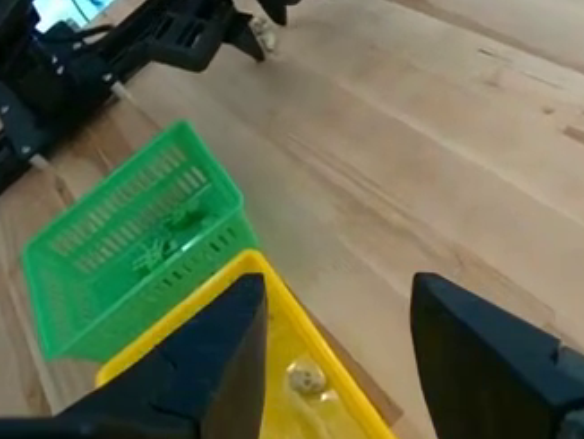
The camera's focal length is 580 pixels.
Q: If the green basket located at [137, 233] is the target, which direction of camera turn would correct the aim, right or left?
A: left
Q: Which image half, right or left, should the arm drop a lid in so it is on the other side from the part of the green basket located at [137, 233]?
A: right
